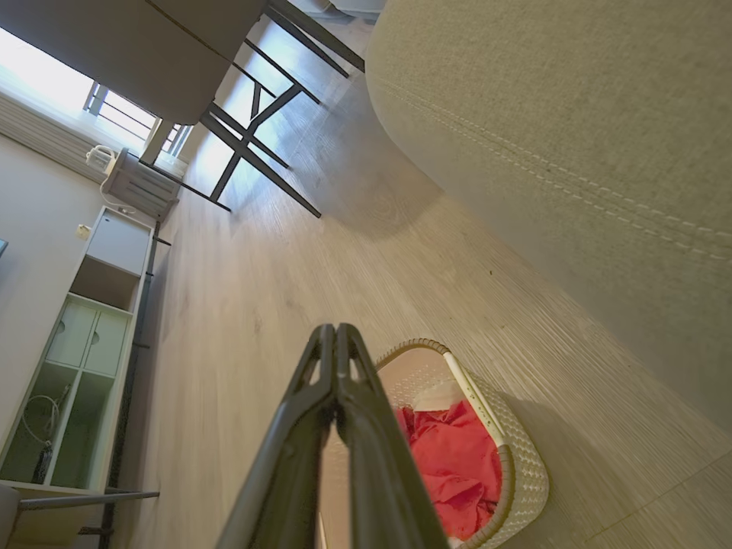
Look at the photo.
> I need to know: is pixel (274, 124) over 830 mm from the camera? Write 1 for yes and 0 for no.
1
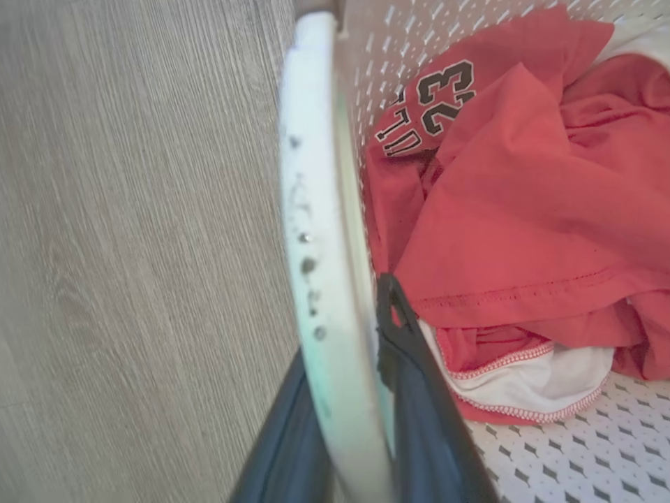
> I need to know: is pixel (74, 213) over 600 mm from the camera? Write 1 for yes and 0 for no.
0
